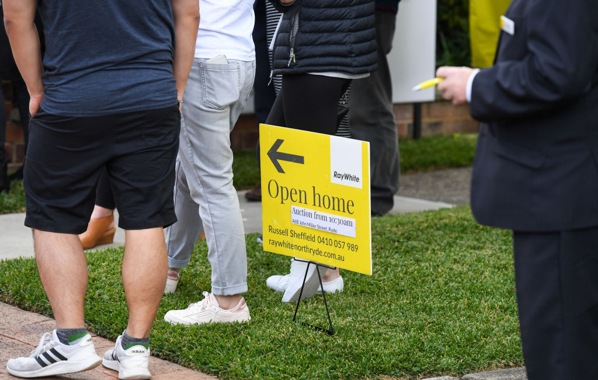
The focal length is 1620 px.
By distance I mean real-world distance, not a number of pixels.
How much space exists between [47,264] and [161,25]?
3.16ft

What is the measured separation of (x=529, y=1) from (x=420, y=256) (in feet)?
17.9

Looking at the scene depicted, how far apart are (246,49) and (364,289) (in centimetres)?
175

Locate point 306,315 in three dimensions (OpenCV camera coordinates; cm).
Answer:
(4, 57, 729)

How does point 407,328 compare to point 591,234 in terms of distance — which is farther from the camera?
point 407,328

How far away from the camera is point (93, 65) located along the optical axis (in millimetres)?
5648

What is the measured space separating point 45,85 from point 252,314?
1980mm

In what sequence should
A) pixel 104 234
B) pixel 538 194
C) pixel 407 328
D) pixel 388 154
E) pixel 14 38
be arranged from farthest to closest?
pixel 388 154 → pixel 104 234 → pixel 407 328 → pixel 14 38 → pixel 538 194

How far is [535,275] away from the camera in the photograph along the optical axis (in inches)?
170

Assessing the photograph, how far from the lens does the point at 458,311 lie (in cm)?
755

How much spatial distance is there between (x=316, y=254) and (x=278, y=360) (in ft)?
3.42

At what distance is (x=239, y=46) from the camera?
693 cm

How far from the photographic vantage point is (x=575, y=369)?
14.1 feet

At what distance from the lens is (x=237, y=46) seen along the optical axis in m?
6.91

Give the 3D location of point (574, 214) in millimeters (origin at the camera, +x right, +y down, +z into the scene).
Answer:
(716, 64, 4191)

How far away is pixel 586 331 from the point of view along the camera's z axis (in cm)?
432

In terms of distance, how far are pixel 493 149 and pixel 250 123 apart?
12.7 meters

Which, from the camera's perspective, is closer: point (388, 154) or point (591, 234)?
point (591, 234)

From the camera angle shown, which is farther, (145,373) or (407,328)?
(407,328)

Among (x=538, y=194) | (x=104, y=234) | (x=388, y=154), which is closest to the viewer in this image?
(x=538, y=194)

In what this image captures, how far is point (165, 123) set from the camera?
5934 mm

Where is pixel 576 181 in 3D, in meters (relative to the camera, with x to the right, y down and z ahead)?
(0.71, -0.02, 4.14)

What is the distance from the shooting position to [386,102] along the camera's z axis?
38.4 feet
